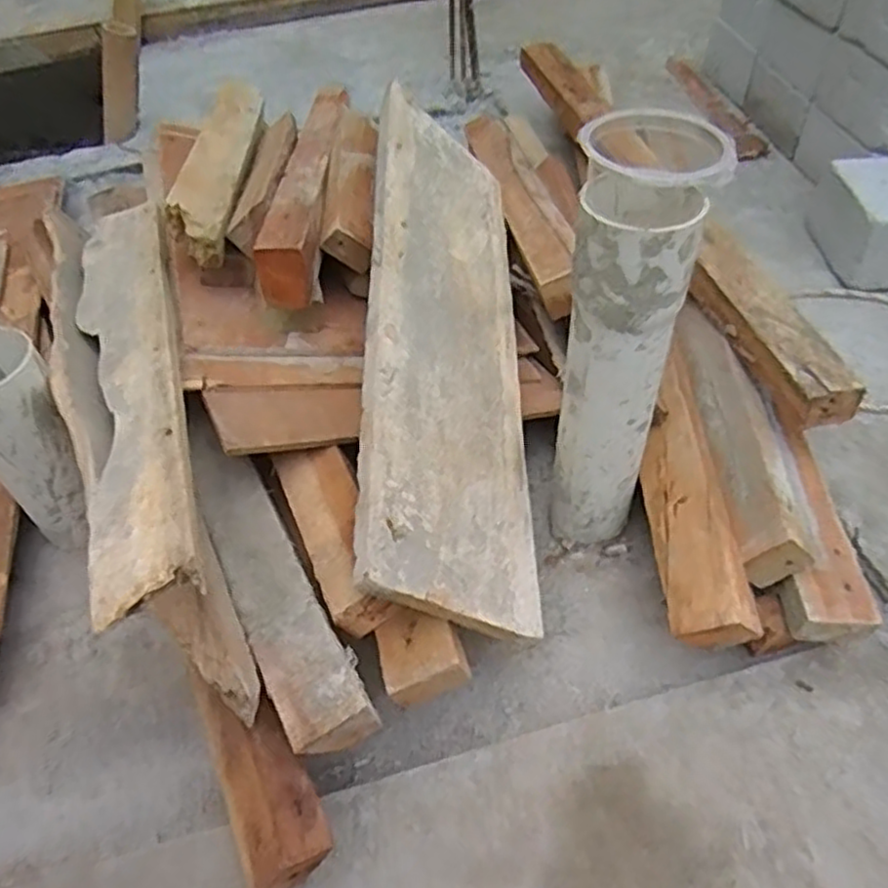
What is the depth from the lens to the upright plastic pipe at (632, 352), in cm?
58.7
